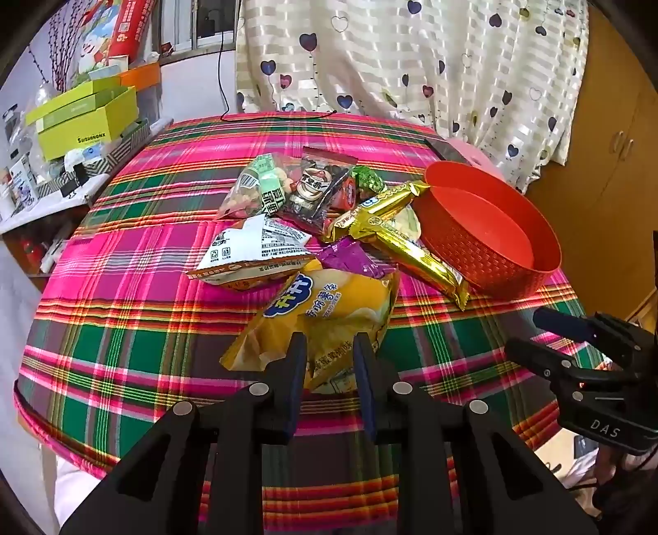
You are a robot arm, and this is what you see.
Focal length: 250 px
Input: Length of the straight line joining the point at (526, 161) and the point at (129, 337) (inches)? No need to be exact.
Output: 47 in
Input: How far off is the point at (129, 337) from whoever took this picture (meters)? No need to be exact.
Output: 0.16 m
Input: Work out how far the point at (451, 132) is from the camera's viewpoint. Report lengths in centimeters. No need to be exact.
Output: 72 cm
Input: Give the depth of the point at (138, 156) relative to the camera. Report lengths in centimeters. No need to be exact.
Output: 38 cm
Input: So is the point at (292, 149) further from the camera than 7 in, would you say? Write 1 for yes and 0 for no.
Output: 1
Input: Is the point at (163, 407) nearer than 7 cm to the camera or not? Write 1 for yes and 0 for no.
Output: 0
